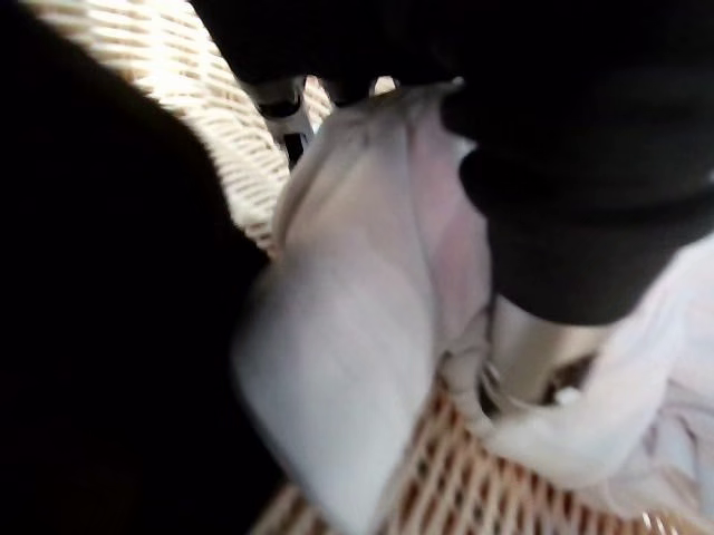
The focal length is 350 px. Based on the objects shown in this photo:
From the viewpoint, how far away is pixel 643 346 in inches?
4.98

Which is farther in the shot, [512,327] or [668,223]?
[512,327]

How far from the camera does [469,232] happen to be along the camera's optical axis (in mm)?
98

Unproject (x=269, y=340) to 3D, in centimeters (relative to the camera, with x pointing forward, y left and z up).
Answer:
(9.6, 2.6, -1.5)

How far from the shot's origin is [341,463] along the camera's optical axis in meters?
0.095

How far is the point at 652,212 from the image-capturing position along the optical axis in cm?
6.0

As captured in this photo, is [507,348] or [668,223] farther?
[507,348]

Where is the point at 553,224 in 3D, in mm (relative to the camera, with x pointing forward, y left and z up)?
(66, -35, 12)

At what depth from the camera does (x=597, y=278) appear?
2.92 inches

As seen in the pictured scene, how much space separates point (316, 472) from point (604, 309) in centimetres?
8.2

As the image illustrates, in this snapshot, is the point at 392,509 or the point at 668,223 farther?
the point at 392,509

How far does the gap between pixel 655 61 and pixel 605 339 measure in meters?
0.064

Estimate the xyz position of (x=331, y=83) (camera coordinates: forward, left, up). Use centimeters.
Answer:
(10.3, 1.0, 6.1)

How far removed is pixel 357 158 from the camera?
0.110 metres

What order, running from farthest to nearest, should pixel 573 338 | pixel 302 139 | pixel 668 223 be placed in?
pixel 302 139 → pixel 573 338 → pixel 668 223

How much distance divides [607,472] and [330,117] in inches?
6.72

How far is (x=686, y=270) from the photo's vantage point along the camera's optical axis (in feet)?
0.404

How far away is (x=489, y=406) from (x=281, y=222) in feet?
0.311

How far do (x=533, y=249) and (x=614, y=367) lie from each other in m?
0.080

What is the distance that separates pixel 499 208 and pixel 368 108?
0.064 m

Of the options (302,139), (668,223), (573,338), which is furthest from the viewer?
(302,139)

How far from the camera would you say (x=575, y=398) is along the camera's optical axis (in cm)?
11.0

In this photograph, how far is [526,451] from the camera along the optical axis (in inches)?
5.02
